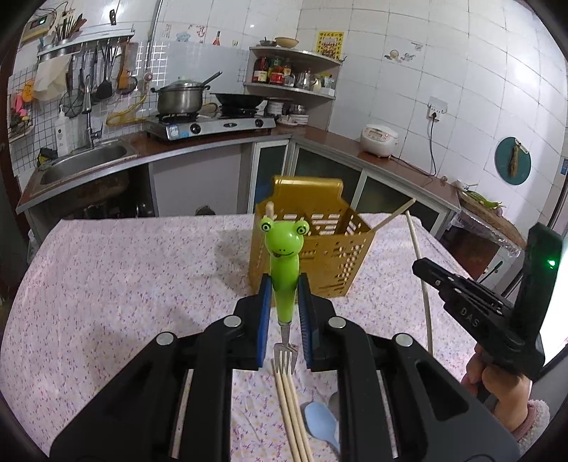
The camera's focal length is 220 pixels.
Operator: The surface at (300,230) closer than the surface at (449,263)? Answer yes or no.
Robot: yes
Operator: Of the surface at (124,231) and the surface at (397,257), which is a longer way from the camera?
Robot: the surface at (397,257)
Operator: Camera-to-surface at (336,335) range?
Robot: 0.072 m
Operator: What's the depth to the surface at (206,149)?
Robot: 0.985 m
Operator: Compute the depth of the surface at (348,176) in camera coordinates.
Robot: 1.208 m
